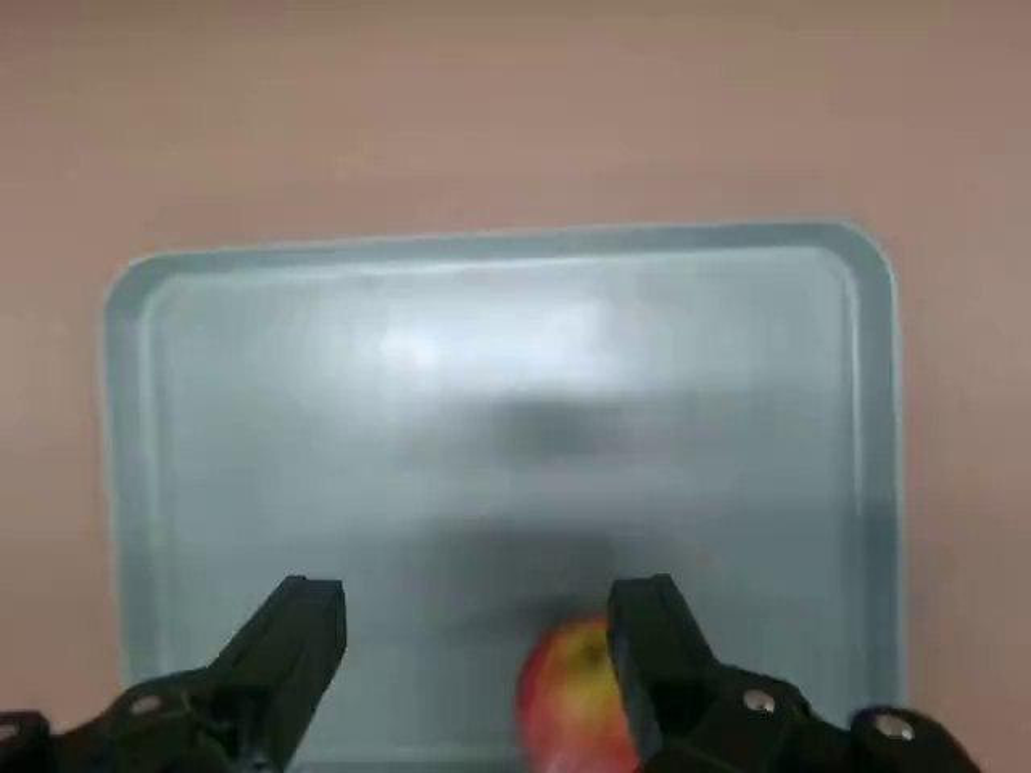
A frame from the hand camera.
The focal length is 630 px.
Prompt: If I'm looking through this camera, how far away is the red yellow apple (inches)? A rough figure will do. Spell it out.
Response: Nine inches

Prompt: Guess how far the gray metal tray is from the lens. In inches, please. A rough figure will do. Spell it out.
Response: Eleven inches

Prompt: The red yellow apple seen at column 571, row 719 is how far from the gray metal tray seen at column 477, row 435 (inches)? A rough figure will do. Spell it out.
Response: Five inches

